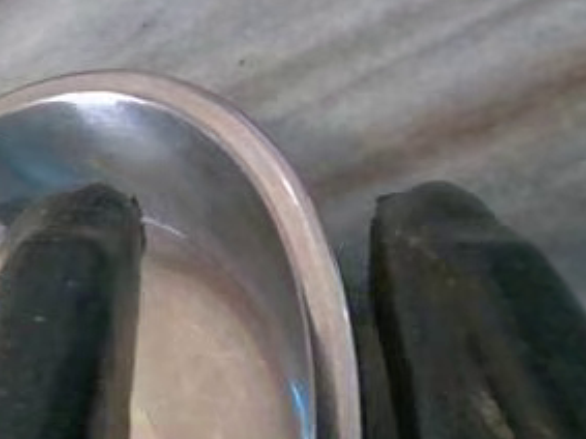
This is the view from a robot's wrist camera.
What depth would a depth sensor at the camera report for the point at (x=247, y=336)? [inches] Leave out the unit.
5.4

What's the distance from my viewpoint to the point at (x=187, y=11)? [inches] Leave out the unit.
7.7

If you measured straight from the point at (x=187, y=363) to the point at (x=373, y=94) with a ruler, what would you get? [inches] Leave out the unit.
2.2

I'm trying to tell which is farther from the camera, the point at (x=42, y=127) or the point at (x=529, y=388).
point at (x=42, y=127)

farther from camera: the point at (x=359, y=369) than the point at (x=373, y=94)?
no

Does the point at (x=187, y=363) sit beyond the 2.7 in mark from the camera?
yes

